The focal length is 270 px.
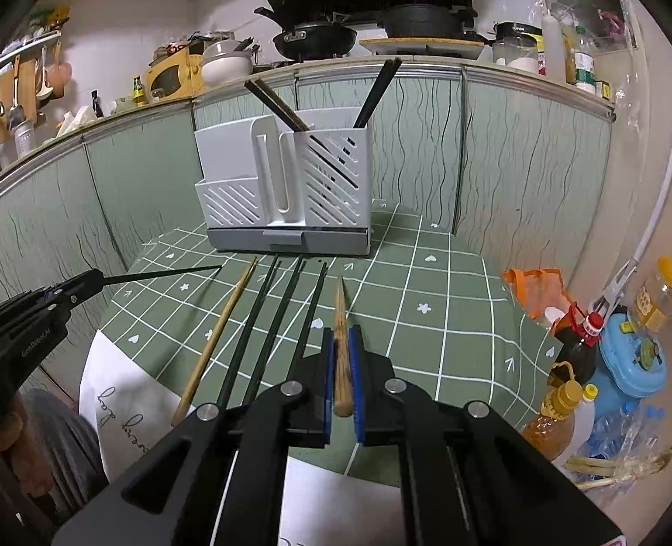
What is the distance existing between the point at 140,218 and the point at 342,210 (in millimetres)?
754

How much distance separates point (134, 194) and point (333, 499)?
917mm

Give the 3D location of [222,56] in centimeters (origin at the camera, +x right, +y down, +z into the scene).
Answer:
(-37.7, -71.5, 60.8)

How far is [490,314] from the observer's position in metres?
0.238

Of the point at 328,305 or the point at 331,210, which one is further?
the point at 331,210

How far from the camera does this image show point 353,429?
0.170 m

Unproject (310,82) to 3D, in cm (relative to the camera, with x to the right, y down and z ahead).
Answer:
(-7.0, -52.0, 59.9)

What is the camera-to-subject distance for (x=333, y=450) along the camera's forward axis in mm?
157

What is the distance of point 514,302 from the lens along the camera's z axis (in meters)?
0.253

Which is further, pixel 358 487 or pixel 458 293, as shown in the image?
pixel 458 293

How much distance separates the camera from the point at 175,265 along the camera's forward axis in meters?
0.363

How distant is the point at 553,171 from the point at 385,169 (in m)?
0.463

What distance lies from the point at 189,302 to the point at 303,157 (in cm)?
21.9

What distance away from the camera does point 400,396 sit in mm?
74

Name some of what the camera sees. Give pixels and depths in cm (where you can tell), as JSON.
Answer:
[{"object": "bamboo chopstick", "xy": [339, 316]}, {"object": "blue container", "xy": [634, 355]}, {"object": "holder", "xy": [284, 184], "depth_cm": 31.4}, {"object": "white lettered cloth", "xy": [122, 412]}]

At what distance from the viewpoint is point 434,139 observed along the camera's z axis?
1.901ft

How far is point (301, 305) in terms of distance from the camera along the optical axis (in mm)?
279

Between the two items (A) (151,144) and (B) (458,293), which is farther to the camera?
(A) (151,144)
